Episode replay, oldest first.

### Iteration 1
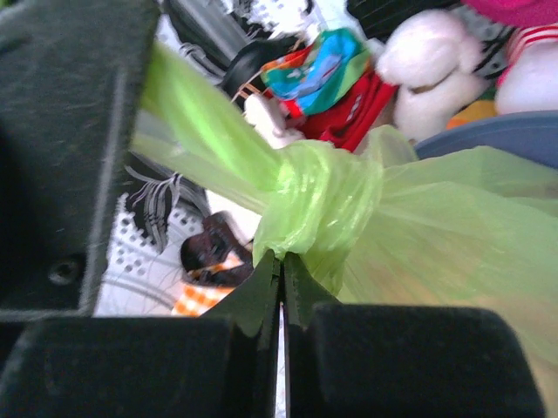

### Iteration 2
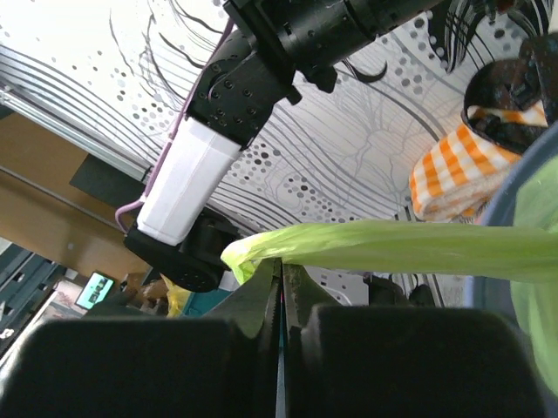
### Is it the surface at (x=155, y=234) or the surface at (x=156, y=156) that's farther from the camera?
surface at (x=156, y=156)

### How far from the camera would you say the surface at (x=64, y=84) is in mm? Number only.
655

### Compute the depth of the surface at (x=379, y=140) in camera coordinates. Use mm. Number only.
682

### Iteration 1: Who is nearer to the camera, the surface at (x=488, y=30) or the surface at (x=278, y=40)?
surface at (x=488, y=30)

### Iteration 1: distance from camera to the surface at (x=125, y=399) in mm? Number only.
30

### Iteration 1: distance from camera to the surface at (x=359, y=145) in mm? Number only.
583

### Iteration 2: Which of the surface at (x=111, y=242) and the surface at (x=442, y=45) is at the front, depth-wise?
surface at (x=442, y=45)

